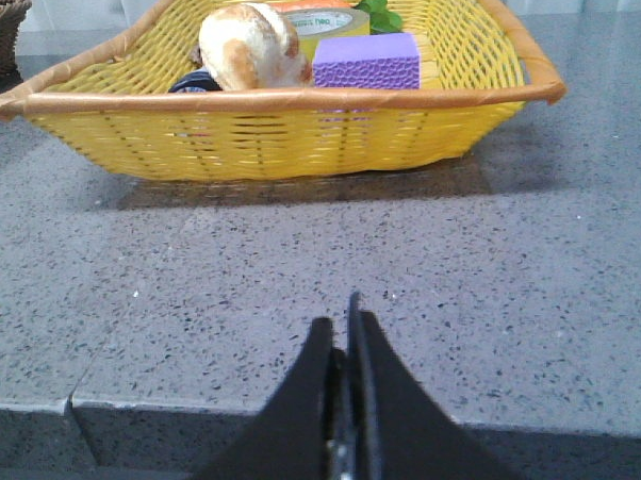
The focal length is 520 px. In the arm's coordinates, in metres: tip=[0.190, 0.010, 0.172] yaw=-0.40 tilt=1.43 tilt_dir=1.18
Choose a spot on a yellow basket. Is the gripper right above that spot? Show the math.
Yellow basket: pixel (276, 141)
Going straight down, the gripper lands: below the picture
Gap right in the picture ≈ -0.036 m
Gap up in the picture ≈ 0.178 m
Picture right, in the arm's axes = (cos(yaw), sin(yaw)) = (cos(-0.40), sin(-0.40)) = (0.921, -0.389)
Picture up, in the arm's axes = (-sin(yaw), cos(yaw)) = (0.389, 0.921)
Move = gap right × picture right + gap up × picture up = -0.036 × (0.921, -0.389) + 0.178 × (0.389, 0.921) = (0.036, 0.178) m
Target = tip + move = (0.190, 0.010) + (0.036, 0.178) = (0.226, 0.188) m
Distance to move = √(0.036² + 0.178²) = 0.182 m
Lined up (within 0.02 m)? 0.182 ≥ 0.02, so no
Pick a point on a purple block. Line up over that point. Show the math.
Purple block: pixel (367, 62)
Going straight down, the gripper lands: below the picture
Gap right in the picture ≈ 0.016 m
Gap up in the picture ≈ 0.208 m
Picture right, in the arm's axes = (cos(yaw), sin(yaw)) = (cos(-0.40), sin(-0.40)) = (0.921, -0.389)
Picture up, in the arm's axes = (-sin(yaw), cos(yaw)) = (0.389, 0.921)
Move = gap right × picture right + gap up × picture up = 0.016 × (0.921, -0.389) + 0.208 × (0.389, 0.921) = (0.096, 0.185) m
Target = tip + move = (0.190, 0.010) + (0.096, 0.185) = (0.286, 0.195) m
Distance to move = √(0.096² + 0.185²) = 0.208 m
Lined up before moving (within 0.02 m)? 0.208 ≥ 0.02, so no
